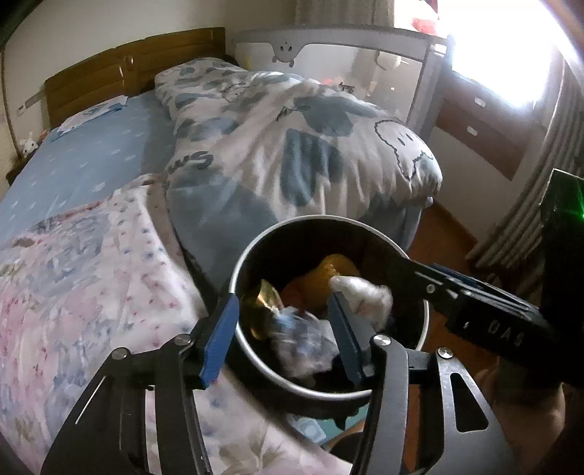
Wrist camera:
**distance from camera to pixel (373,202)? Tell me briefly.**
Looking through the camera, pixel (373,202) is about 0.343 m away.

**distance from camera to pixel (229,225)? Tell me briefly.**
Looking through the camera, pixel (229,225) is about 0.281 m away.

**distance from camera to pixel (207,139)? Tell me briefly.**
Looking through the camera, pixel (207,139) is about 0.379 m away.

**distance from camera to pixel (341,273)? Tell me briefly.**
Looking through the camera, pixel (341,273) is about 0.256 m away.

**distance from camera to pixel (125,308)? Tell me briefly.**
Looking through the camera, pixel (125,308) is about 0.185 m away.

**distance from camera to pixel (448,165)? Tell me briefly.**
Looking through the camera, pixel (448,165) is about 1.093 m away.

